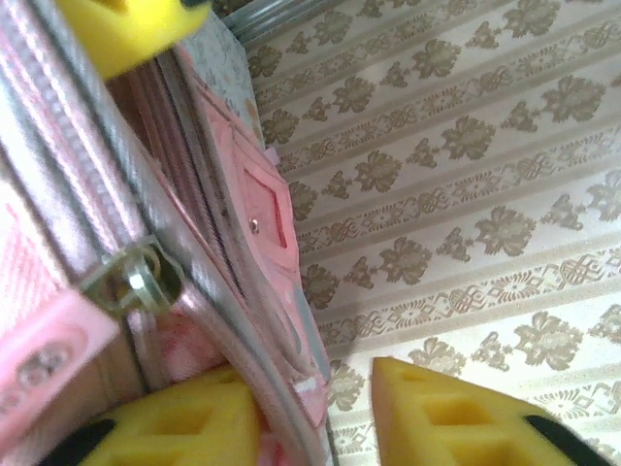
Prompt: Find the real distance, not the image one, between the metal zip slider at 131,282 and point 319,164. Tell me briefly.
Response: Close to 57.5 centimetres.

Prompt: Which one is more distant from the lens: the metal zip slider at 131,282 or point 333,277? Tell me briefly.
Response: Point 333,277, I'd say.

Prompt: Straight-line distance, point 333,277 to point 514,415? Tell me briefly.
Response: Roughly 49.9 centimetres.

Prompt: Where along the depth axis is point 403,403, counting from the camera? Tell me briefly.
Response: It's 7.1 centimetres away.

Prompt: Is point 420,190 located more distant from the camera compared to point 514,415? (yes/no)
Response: yes

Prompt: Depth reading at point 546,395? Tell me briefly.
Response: Estimated at 44.1 centimetres.

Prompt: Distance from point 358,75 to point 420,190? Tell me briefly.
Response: My estimate is 22.5 centimetres.

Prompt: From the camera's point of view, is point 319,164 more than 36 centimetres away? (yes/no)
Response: yes

